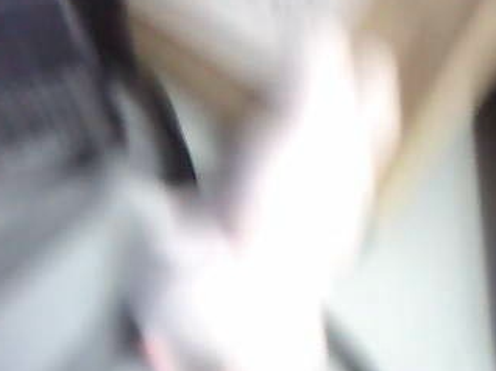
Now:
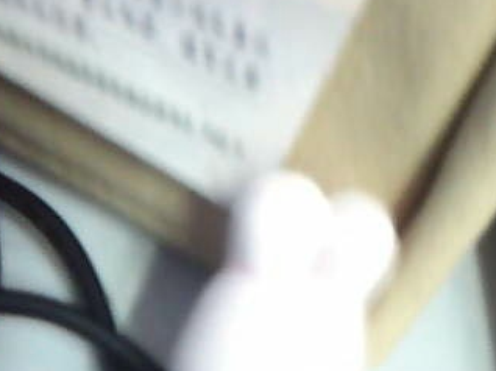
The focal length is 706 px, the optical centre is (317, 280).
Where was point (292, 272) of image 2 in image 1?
[333, 97]
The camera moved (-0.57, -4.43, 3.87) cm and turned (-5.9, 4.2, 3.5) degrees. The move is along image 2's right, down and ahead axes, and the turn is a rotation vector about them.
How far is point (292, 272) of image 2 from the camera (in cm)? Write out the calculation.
Same point in image 1: (333, 97)
Lens distortion: small
Without the rotation = (333, 97) rotated by (5.9, -4.2, -3.5) degrees = (267, 18)
Disparity in y = 18 - 272 = -254 px
Pixels from centre = 18 - 280 = -262 px
Depth = (focal length * move down - pixels from centre * move ahead) / disparity = (706 * (-4.43) - (-262) * 3.87) / (-254) = (-3127.58 - (-1013.94)) / (-254) = -2113.64 / (-254) = 8.3 cm
